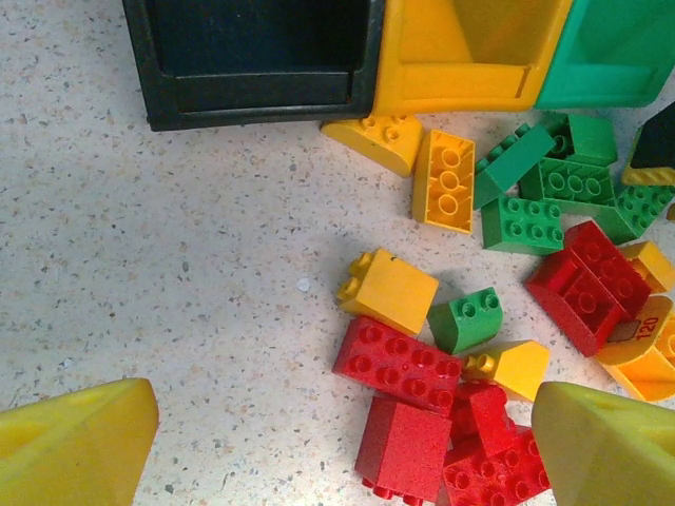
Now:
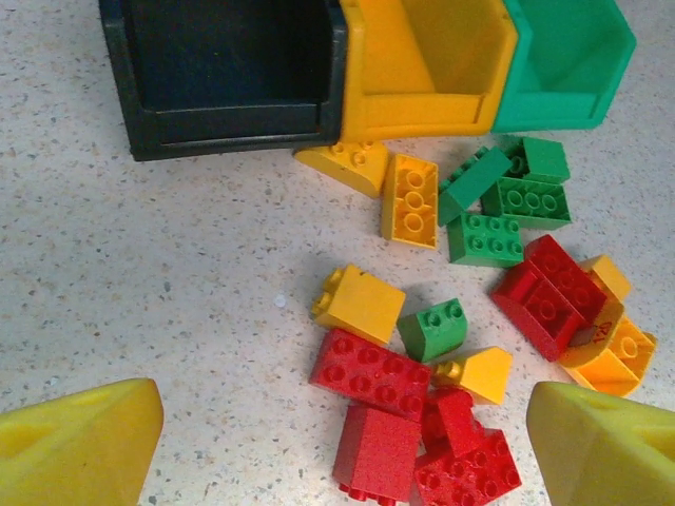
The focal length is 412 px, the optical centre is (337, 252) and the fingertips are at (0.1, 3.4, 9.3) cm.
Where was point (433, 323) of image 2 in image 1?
[467, 313]
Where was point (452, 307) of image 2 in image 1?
[488, 297]
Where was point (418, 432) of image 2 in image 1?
[447, 428]
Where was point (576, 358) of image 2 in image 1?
[616, 355]
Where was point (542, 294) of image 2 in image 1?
[582, 285]
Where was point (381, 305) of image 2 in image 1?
[412, 292]
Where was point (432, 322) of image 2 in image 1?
[466, 312]
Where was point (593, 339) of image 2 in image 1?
[636, 336]
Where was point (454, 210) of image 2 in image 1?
[491, 192]
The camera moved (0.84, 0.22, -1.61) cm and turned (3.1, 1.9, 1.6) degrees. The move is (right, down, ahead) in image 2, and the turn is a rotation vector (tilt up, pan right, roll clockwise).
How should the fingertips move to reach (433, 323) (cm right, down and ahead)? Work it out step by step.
Match in image 1: (467, 313)
Lens distortion: small
Without the rotation = (467, 313) rotated by (-3.1, -1.9, -1.6) degrees = (455, 332)
Shift in x = 455 − 433 = 22 px
Pixels from centre = 455 − 337 = 118 px
Depth = (focal length × move right − pixels from centre × move ahead) / shift = (412 × 0.84 − 118 × (-1.61)) / 22 = (346.08 − (-189.98)) / 22 = 536.06 / 22 = 24.4 cm
Right of the camera = (x − centre x) × depth / focal length = (433 − 337) × 24.4 / 412 = 5.7 cm
Down from the camera = (y − centre y) × depth / focal length = (323 − 252) × 24.4 / 412 = 4.2 cm
Offset = (right, down, depth) − fingertips = (5.7, 4.2, 24.4) − (0.1, 3.4, 9.3) = (5.6, 0.8, 15.1) cm
Between the fingers? no
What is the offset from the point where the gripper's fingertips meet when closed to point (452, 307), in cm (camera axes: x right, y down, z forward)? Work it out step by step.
Match in image 1: (488, 297)
Lens distortion: small
Without the rotation = (488, 297) rotated by (-3.1, -1.9, -1.6) degrees = (475, 315)
Shift in x = 475 − 452 = 23 px
Pixels from centre = 475 − 337 = 138 px
Depth = (focal length × move right − pixels from centre × move ahead) / shift = (412 × 0.84 − 138 × (-1.61)) / 23 = (346.08 − (-222.18)) / 23 = 568.26 / 23 = 24.7 cm
Right of the camera = (x − centre x) × depth / focal length = (452 − 337) × 24.7 / 412 = 6.9 cm
Down from the camera = (y − centre y) × depth / focal length = (307 − 252) × 24.7 / 412 = 3.3 cm
Offset = (right, down, depth) − fingertips = (6.9, 3.3, 24.7) − (0.1, 3.4, 9.3) = (6.8, -0.1, 15.4) cm
Between the fingers? no
